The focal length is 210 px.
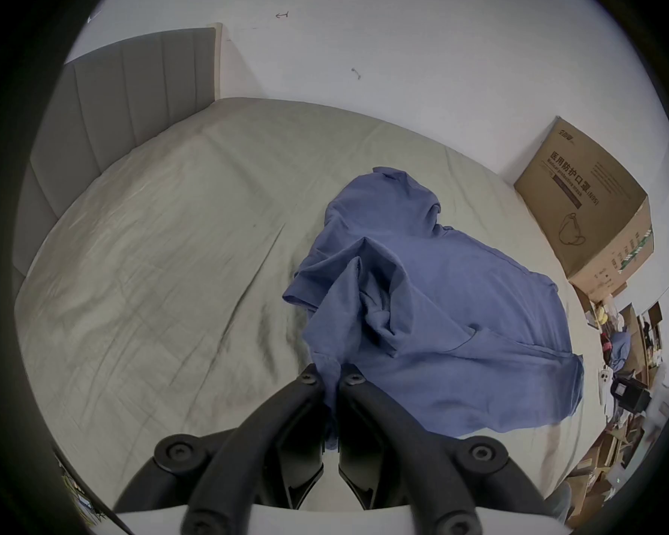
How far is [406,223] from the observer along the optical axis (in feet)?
1.049

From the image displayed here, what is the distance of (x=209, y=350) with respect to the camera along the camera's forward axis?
0.172 m

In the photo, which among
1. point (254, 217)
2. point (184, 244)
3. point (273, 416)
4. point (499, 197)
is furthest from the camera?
point (499, 197)

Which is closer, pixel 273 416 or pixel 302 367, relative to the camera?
pixel 273 416

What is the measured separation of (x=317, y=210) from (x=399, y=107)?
74.3cm

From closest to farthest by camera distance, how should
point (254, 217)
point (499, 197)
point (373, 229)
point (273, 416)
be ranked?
point (273, 416), point (254, 217), point (373, 229), point (499, 197)

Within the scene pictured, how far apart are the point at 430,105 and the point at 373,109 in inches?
9.51

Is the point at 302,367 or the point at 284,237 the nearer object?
the point at 302,367

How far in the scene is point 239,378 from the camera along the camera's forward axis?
16.5cm

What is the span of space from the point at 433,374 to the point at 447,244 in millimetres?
216

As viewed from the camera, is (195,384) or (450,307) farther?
(450,307)

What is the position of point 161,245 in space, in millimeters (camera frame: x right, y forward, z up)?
(-228, 220, 31)

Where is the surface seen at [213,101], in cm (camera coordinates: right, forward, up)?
(-51.2, 62.8, 71.8)

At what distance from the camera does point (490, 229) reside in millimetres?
412

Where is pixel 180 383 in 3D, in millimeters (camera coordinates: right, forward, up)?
(-145, 146, -108)

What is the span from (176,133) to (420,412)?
0.781 meters

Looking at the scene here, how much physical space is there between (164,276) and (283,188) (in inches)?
8.65

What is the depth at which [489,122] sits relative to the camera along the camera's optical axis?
62.4 centimetres

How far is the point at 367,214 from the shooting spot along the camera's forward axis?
31.2 centimetres

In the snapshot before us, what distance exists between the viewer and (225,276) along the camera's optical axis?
219mm

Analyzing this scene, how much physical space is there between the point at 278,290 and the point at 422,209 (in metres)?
0.268

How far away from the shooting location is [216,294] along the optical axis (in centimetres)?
20.5

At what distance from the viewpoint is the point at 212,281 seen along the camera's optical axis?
0.697 feet
